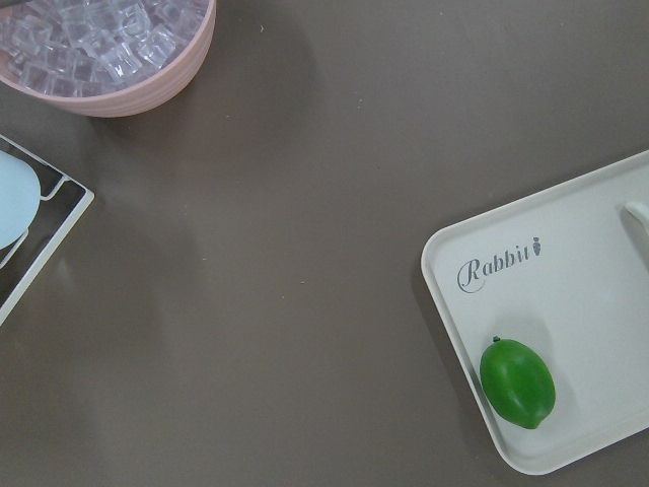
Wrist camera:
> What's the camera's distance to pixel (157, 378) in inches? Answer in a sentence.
Its depth is about 15.8 inches.
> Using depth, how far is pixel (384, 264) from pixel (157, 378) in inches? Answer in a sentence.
My estimate is 8.7 inches.
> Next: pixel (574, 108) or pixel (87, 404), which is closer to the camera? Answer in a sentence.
It looks like pixel (87, 404) is nearer.
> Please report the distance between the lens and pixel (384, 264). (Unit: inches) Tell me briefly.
Somewhere near 16.8 inches.
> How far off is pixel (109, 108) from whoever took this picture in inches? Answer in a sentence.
I'd say 14.2 inches.
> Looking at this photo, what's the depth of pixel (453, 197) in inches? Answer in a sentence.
The camera is 17.3 inches from pixel (453, 197).
